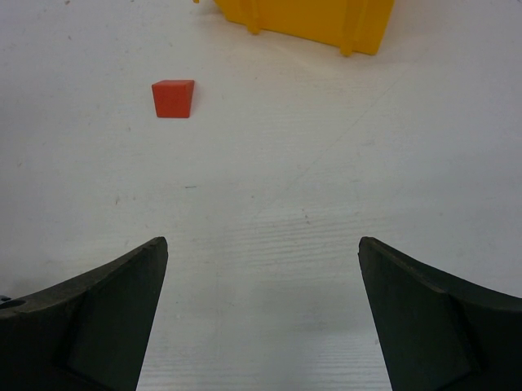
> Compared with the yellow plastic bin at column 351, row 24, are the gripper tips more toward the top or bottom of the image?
The gripper tips are nearer the bottom of the image than the yellow plastic bin at column 351, row 24.
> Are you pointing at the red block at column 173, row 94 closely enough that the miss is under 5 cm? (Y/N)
N
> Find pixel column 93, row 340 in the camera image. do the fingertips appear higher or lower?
In the camera image, the fingertips appear higher than pixel column 93, row 340.
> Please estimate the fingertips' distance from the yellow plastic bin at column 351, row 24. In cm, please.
roughly 19.9 cm
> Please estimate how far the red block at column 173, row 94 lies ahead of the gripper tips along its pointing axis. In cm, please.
Looks like 16.3 cm.
